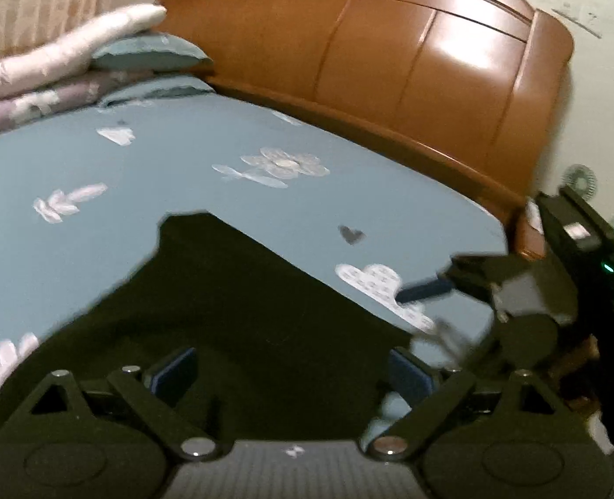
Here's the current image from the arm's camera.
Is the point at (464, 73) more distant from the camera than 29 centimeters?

Yes.

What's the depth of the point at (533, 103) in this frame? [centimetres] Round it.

58

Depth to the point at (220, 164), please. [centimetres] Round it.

55

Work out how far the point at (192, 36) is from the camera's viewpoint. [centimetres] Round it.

108

